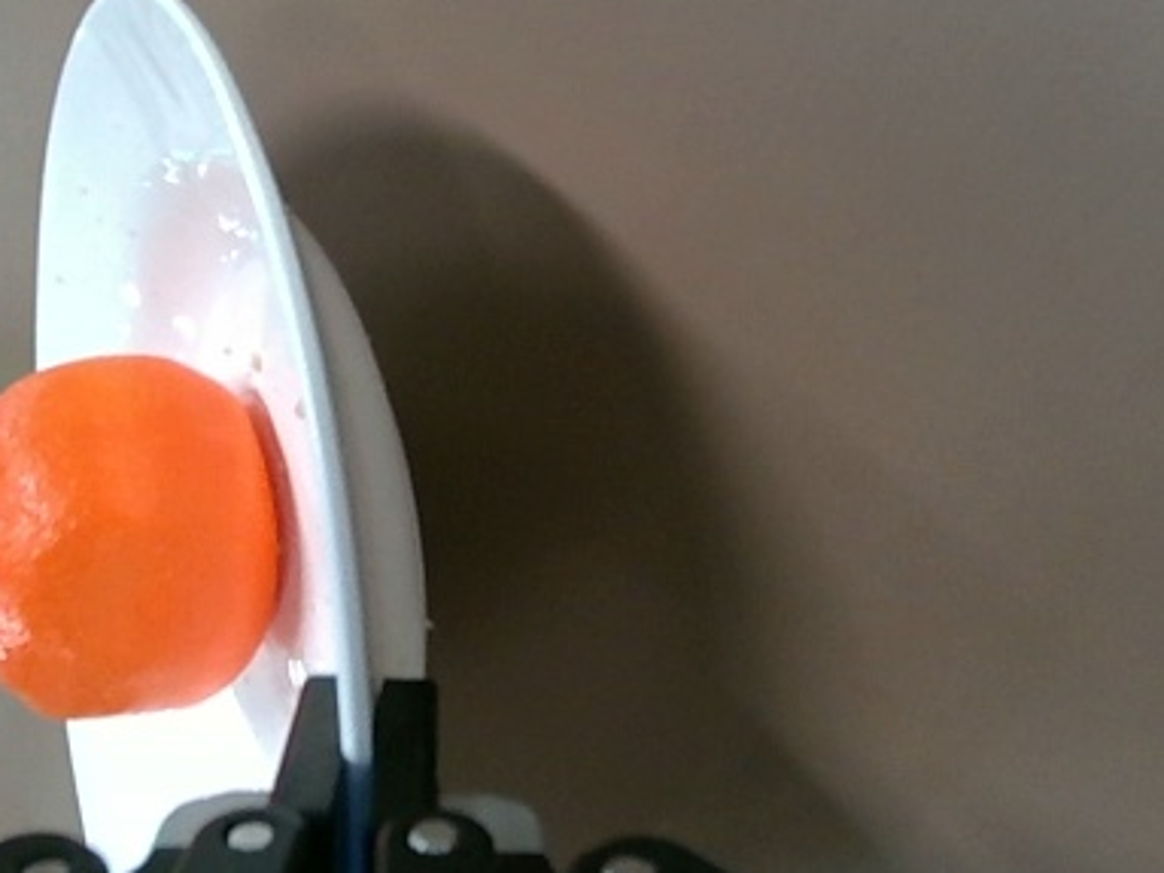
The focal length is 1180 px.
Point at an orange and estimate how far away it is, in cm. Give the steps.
Location: (113, 473)
Endpoints: (105, 357), (139, 711)
Apparent size = sqrt((139 - 105)^2 + (711 - 357)^2) = 356 px
Physical size: about 6.8 cm
Distance from the camera = focal length * physical size / apparent size = 1180 * 6.8 / 356 = 22.5 cm
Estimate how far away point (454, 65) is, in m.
0.232
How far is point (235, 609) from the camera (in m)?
0.223
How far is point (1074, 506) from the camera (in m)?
0.145
